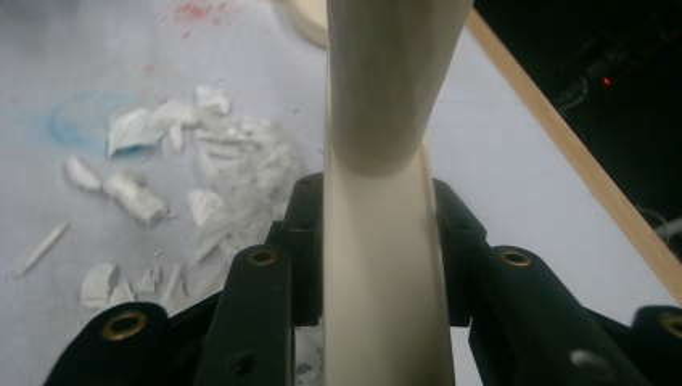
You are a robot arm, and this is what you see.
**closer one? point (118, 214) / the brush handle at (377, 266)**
the brush handle at (377, 266)

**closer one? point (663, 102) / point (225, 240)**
point (225, 240)

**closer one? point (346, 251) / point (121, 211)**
point (346, 251)

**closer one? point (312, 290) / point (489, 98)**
point (312, 290)

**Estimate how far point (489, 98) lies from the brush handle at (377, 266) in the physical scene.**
33 centimetres

